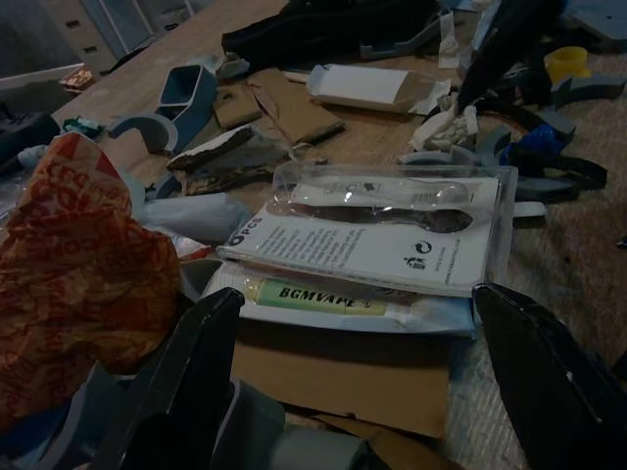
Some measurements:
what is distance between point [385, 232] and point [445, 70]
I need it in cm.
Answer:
22.2 cm.
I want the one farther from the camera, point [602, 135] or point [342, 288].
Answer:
Point [602, 135].
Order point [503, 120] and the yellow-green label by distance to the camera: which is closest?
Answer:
The yellow-green label.
